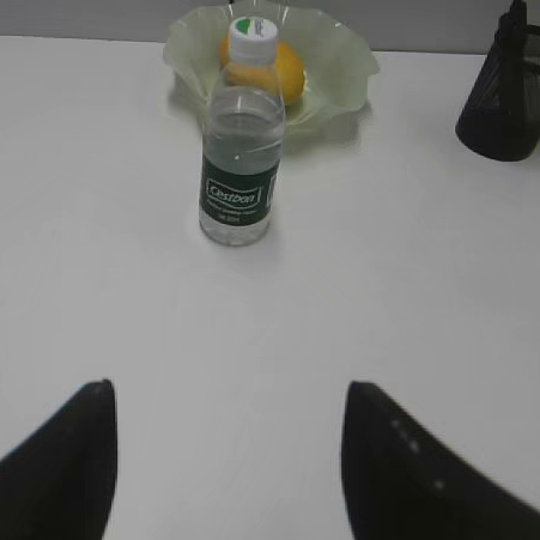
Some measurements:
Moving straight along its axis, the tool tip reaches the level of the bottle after 309 mm.
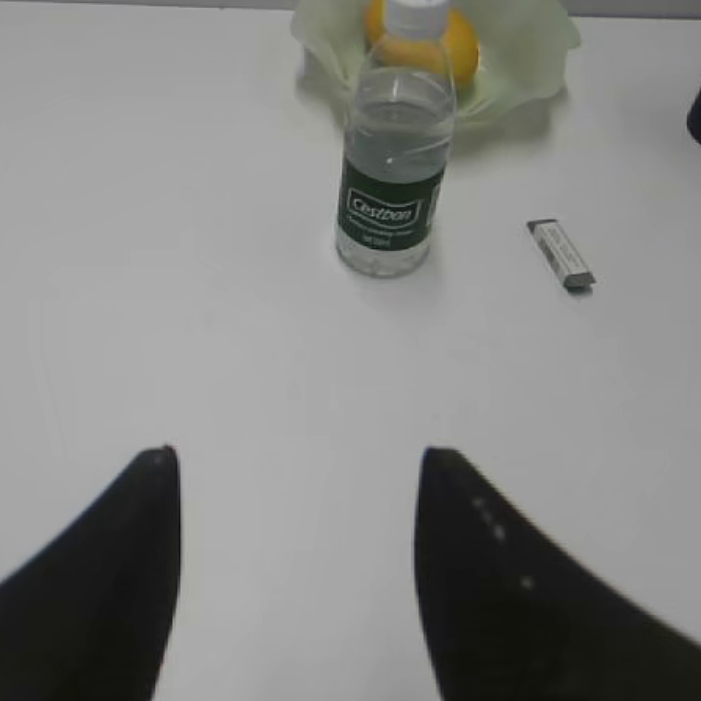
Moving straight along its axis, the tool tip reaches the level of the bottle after 302 mm.
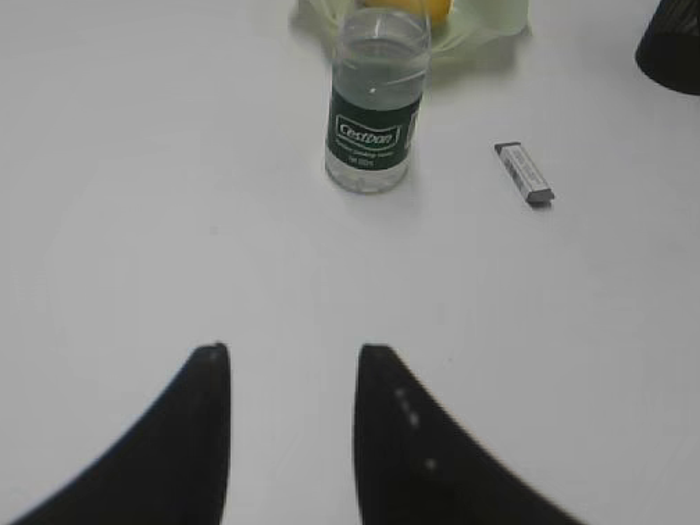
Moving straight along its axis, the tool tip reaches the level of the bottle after 303 mm.
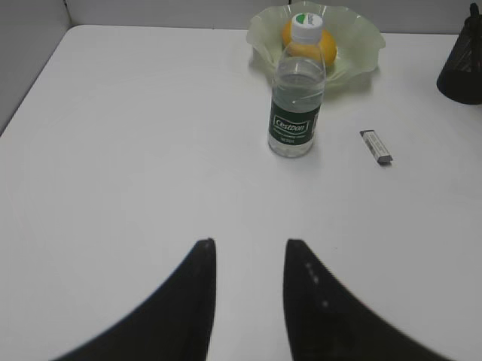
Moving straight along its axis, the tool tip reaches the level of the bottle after 302 mm.
